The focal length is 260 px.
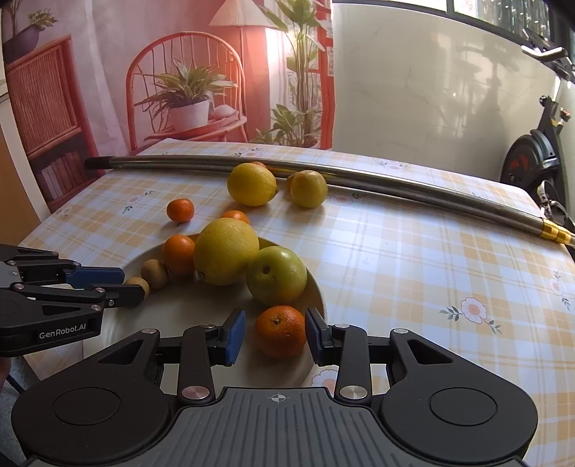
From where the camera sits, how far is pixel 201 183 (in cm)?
40.8

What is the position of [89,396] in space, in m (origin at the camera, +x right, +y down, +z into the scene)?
(-0.045, 0.036, 0.047)

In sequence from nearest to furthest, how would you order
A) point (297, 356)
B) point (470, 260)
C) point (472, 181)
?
1. point (297, 356)
2. point (470, 260)
3. point (472, 181)

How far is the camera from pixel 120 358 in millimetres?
73

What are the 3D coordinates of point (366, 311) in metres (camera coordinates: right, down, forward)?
(0.077, 0.051, 0.213)

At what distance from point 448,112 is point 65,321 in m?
1.535

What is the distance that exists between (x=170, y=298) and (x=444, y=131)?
1.453 meters

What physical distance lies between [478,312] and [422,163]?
1326 mm

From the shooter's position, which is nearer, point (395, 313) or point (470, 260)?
point (395, 313)

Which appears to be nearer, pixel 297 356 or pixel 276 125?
pixel 297 356

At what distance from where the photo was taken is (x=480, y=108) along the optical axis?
91.3cm

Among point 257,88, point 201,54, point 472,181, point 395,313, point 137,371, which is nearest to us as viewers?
point 137,371

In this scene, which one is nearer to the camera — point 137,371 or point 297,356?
point 137,371

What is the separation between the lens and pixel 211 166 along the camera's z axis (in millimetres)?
422

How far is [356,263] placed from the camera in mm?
256

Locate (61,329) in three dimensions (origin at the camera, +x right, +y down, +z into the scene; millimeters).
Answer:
(-117, 43, 108)

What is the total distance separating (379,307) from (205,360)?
180 mm

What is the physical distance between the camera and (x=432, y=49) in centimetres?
84.0

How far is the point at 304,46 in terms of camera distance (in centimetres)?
84.3

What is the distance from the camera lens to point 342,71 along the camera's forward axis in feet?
3.468

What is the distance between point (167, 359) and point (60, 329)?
0.272 ft

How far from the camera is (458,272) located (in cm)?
23.3

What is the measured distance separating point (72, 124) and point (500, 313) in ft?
3.057
